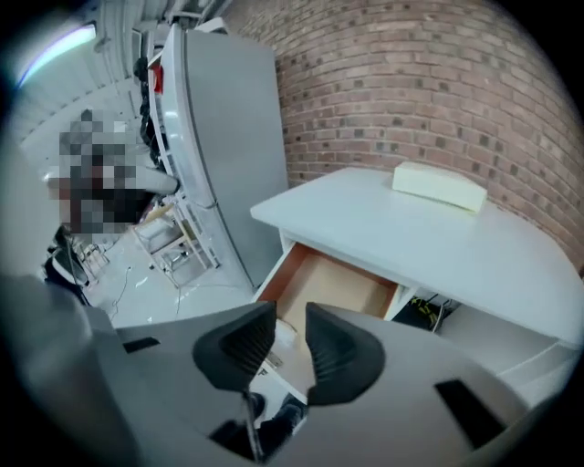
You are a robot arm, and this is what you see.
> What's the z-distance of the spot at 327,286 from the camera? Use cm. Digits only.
38.3
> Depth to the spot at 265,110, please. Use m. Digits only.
0.572
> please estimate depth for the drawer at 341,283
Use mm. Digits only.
374
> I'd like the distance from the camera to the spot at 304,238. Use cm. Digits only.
30.6
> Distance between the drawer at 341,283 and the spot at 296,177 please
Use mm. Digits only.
765
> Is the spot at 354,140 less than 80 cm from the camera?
Yes.
